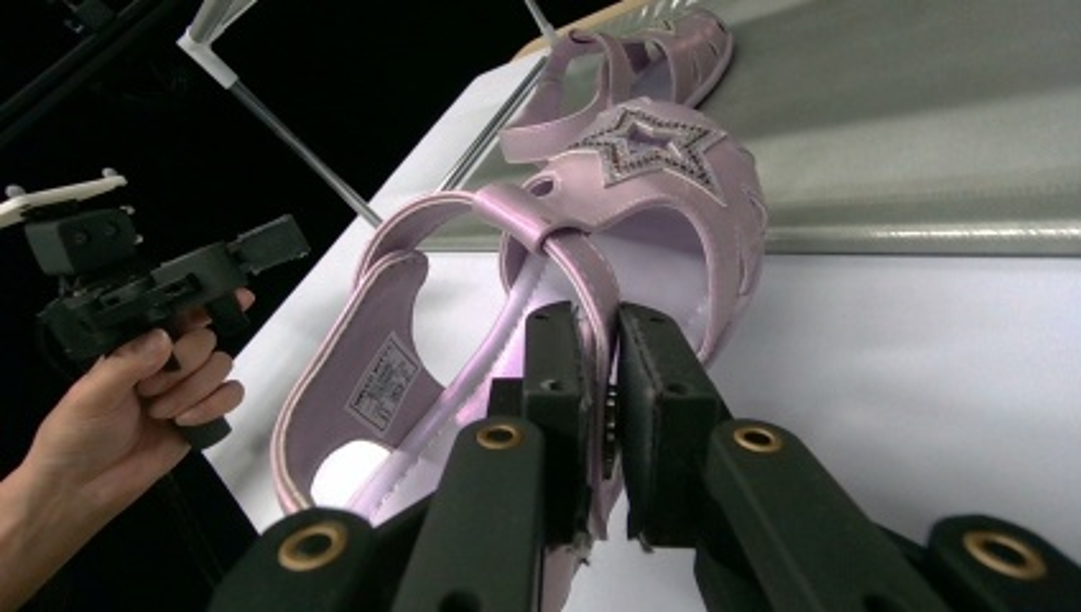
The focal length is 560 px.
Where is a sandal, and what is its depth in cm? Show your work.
Location: (666, 62)
Opposite edges: (524, 108), (728, 33)
Size in pixels = √((728 - 524)² + (108 - 33)²) = 217 px
Real size ≈ 12.6 cm
Depth = focal length × real size / size in pixels = 560 × 12.6 / 217 = 32.5 cm
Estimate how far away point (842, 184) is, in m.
0.212
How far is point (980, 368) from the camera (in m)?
0.147
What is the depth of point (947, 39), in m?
0.226
